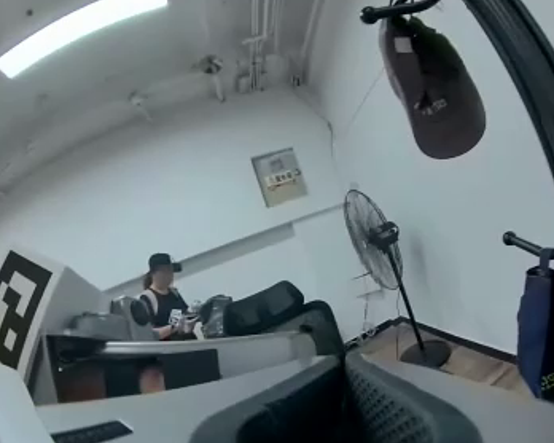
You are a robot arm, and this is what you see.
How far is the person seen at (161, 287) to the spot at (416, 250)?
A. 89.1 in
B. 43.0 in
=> A. 89.1 in
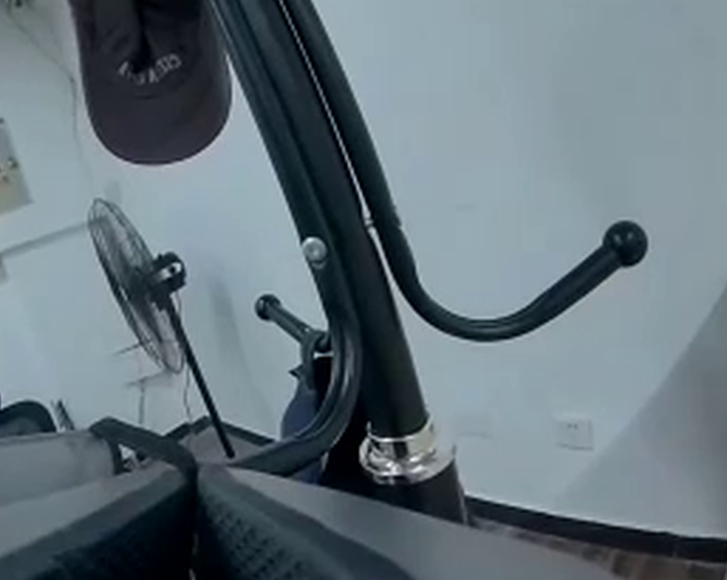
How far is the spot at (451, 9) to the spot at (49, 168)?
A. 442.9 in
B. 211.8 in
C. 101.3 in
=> C. 101.3 in
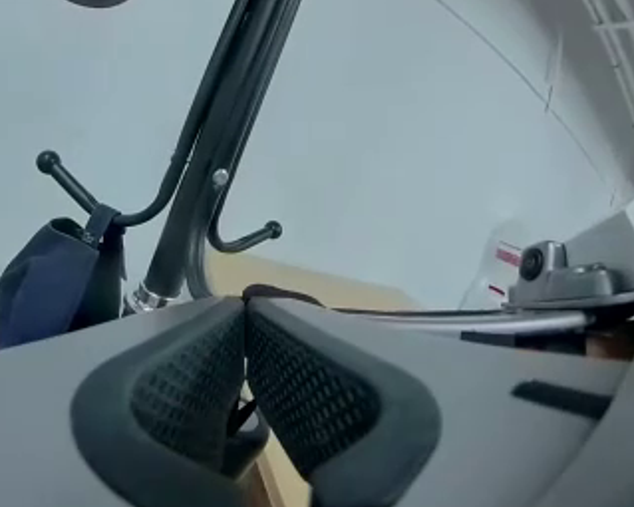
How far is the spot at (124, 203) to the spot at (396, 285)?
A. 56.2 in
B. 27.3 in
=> A. 56.2 in
